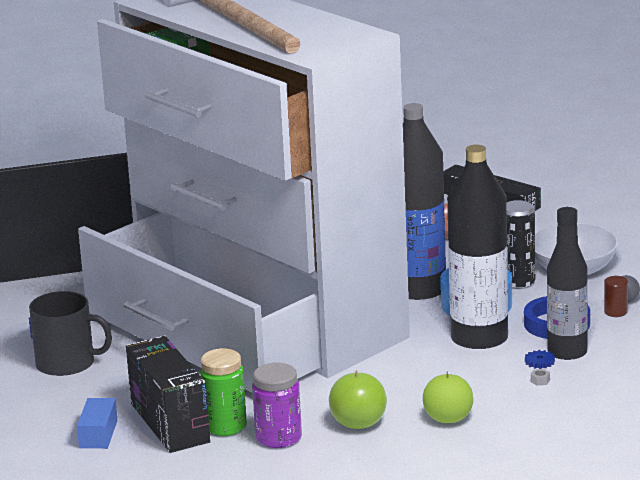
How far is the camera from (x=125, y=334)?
11.795 ft

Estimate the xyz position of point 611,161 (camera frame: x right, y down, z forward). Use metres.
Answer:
(0.518, -0.139, 4.110)

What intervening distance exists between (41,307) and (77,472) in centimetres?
37.4

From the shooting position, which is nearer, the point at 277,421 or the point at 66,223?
the point at 277,421

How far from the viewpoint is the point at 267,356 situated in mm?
3359

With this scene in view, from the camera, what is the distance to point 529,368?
11.274ft

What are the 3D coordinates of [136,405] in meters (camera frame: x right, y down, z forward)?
(-0.267, 0.241, 3.367)

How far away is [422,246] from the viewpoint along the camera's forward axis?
11.865 feet

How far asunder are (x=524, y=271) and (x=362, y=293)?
0.34 meters

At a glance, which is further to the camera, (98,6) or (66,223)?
(98,6)

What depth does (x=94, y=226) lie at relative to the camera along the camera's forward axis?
3.76 metres

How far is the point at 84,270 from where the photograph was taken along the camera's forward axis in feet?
11.84

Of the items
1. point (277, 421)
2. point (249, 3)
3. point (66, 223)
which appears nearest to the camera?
point (277, 421)

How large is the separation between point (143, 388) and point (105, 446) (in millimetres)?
101

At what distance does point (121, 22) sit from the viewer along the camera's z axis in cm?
353.1

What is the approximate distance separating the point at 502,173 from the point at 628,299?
555mm

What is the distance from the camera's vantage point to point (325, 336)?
340.7cm
